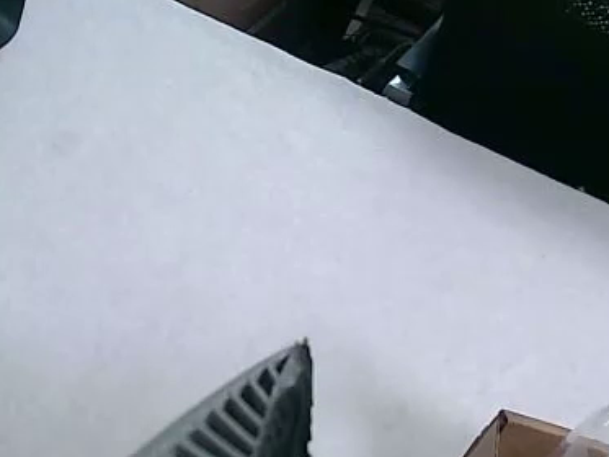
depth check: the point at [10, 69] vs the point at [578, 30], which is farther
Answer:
The point at [578, 30] is the farther one.
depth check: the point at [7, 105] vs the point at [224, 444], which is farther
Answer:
The point at [7, 105] is the farther one.
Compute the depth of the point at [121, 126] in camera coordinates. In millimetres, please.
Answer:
Roughly 411 millimetres.
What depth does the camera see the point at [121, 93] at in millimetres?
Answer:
Approximately 431 millimetres.
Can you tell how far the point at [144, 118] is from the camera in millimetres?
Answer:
421 millimetres from the camera.
